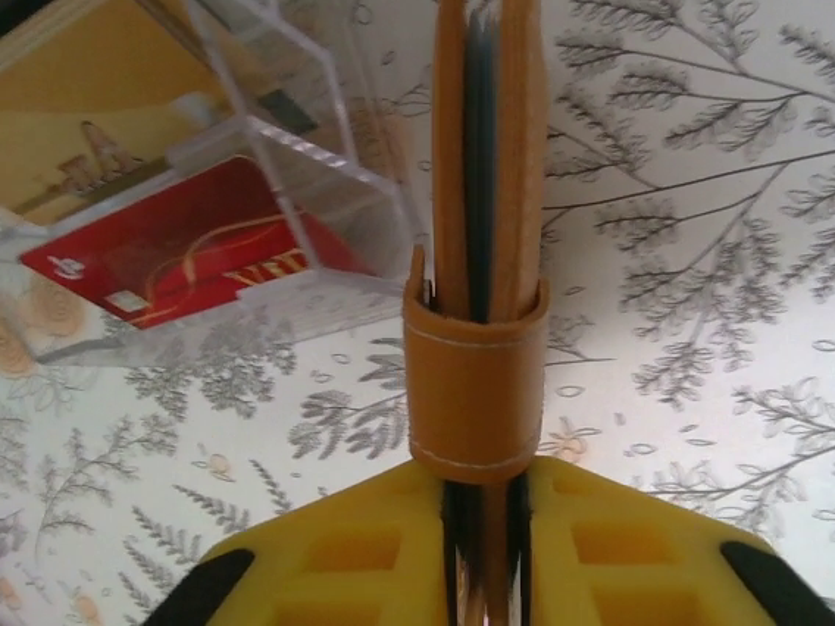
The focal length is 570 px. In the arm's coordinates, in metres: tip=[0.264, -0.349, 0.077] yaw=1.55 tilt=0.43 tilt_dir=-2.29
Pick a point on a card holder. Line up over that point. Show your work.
Card holder: at (478, 185)
Where the gripper would land: (486, 483)
Gap right in the picture ≈ 0.003 m
Gap up in the picture ≈ 0.049 m
Picture right, in the arm's axes = (cos(yaw), sin(yaw)) = (cos(1.55), sin(1.55)) = (0.021, 1.000)
Picture up, in the arm's axes = (-sin(yaw), cos(yaw)) = (-1.000, 0.021)
Move = gap right × picture right + gap up × picture up = 0.003 × (0.021, 1.000) + 0.049 × (-1.000, 0.021) = (-0.049, 0.004) m
Target = tip + move = (0.264, -0.349) + (-0.049, 0.004) = (0.215, -0.345) m
Distance to move = √((-0.049)² + 0.004²) = 0.049 m
Lined up before the move (within 0.02 m)? 0.049 ≥ 0.02, so no
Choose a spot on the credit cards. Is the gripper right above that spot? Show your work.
Credit cards: at (177, 259)
Where the gripper would land: (486, 483)
Gap right in the picture ≈ -0.093 m
Gap up in the picture ≈ 0.030 m
Picture right, in the arm's axes = (cos(yaw), sin(yaw)) = (cos(1.55), sin(1.55)) = (0.021, 1.000)
Picture up, in the arm's axes = (-sin(yaw), cos(yaw)) = (-1.000, 0.021)
Move = gap right × picture right + gap up × picture up = -0.093 × (0.021, 1.000) + 0.030 × (-1.000, 0.021) = (-0.032, -0.092) m
Target = tip + move = (0.264, -0.349) + (-0.032, -0.092) = (0.232, -0.441) m
Distance to move = √((-0.032)² + (-0.092)²) = 0.097 m
Lined up (within 0.02 m)? 0.097 ≥ 0.02, so no
